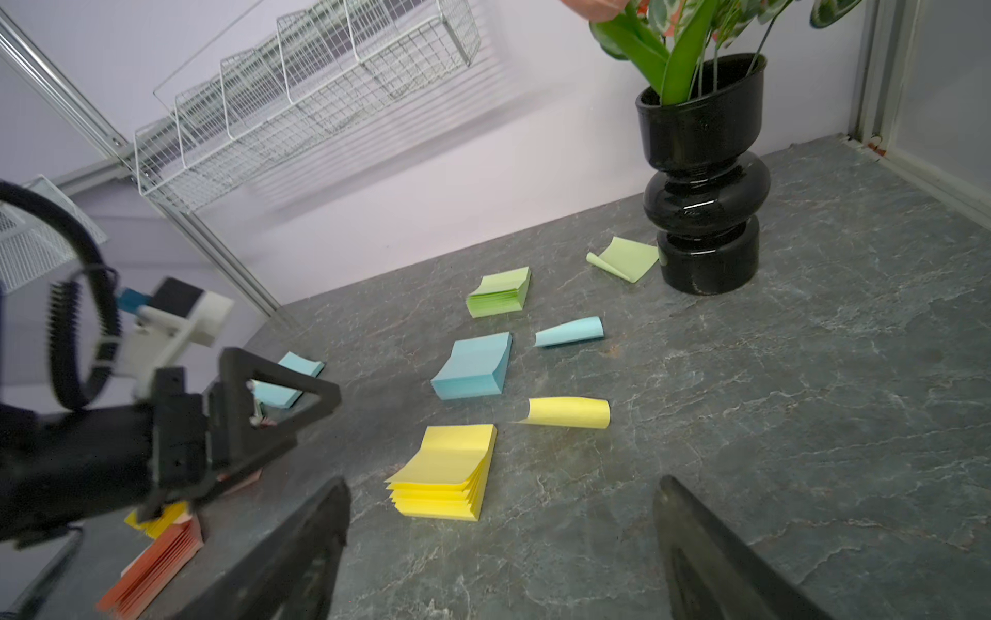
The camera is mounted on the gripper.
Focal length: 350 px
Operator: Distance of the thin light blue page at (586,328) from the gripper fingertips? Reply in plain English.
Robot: 29.9 centimetres from the fingertips.
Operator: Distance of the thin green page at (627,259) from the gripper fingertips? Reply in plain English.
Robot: 39.4 centimetres from the fingertips.
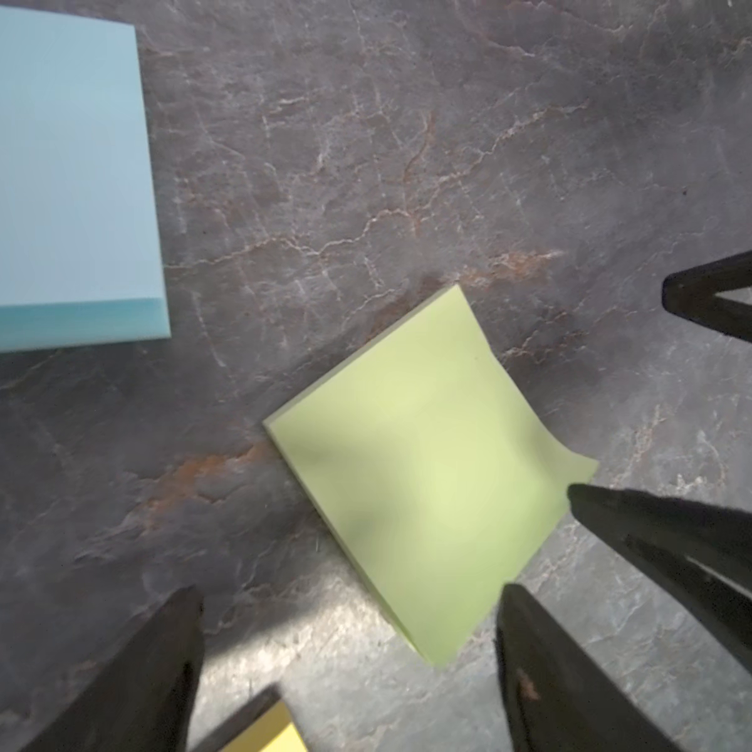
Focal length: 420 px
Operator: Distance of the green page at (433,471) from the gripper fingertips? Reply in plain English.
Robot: 5.9 centimetres from the fingertips.
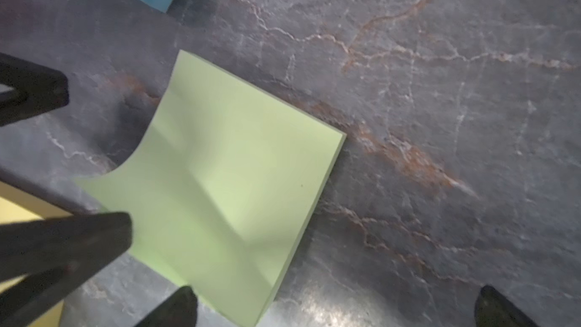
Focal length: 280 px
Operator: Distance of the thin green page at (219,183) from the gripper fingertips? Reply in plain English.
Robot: 6.2 centimetres from the fingertips.
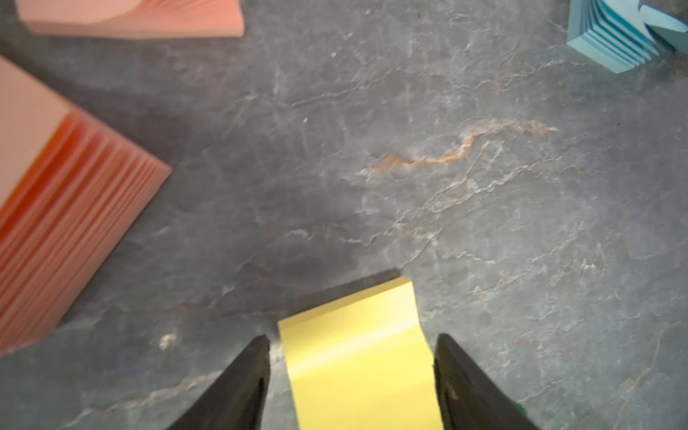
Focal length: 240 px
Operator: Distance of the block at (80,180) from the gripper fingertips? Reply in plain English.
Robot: 10.4 centimetres from the fingertips.
